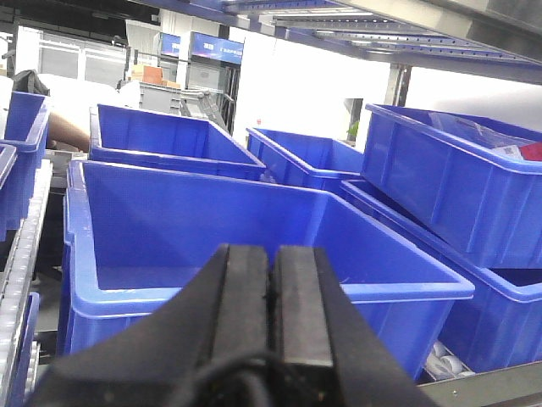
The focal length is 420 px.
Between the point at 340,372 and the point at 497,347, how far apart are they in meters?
0.656

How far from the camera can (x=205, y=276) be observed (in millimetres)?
101

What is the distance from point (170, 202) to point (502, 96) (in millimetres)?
870

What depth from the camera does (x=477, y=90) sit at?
3.662 feet

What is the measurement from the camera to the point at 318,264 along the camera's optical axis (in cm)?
11.1

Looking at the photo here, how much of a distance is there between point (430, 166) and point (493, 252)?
17.6 centimetres

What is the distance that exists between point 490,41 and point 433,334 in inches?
17.03

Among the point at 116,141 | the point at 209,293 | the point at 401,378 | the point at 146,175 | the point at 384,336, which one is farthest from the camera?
the point at 116,141

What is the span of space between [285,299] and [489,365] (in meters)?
0.655

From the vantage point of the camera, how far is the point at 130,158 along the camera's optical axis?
780 mm

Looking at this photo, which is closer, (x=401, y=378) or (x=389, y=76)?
(x=401, y=378)

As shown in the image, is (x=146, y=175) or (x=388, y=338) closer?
(x=388, y=338)

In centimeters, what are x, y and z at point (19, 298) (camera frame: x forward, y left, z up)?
(55.3, 31.6, -14.9)

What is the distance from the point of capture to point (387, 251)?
0.642 m

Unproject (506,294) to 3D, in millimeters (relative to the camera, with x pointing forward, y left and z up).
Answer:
(582, -337, -151)

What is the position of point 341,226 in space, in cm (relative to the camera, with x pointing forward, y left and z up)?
(75.5, -14.4, -7.6)

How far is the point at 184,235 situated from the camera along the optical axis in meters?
0.717

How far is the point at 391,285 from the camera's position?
469 millimetres

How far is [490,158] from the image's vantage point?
61.4 cm

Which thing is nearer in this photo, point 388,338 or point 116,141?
point 388,338

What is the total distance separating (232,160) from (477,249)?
592 mm

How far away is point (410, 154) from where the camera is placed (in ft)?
2.638

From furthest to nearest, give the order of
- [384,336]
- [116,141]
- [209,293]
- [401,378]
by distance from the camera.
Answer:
[116,141] → [384,336] → [209,293] → [401,378]
